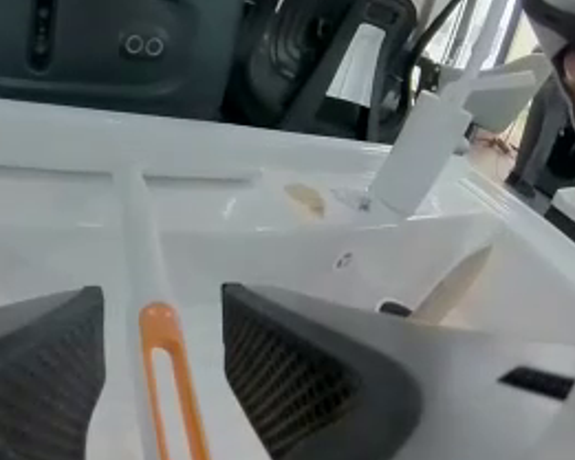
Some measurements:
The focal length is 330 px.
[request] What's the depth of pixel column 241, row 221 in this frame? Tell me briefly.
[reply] The camera is 244 mm from pixel column 241, row 221.
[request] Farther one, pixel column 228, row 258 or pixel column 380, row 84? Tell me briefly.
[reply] It's pixel column 380, row 84.
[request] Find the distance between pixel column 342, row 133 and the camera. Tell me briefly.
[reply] 708 mm, roughly.
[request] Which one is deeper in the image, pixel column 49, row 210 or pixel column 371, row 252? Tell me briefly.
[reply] That's pixel column 371, row 252.
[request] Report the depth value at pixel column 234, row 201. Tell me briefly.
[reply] Close to 253 mm.
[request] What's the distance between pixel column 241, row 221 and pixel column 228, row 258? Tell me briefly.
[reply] Looks like 28 mm.
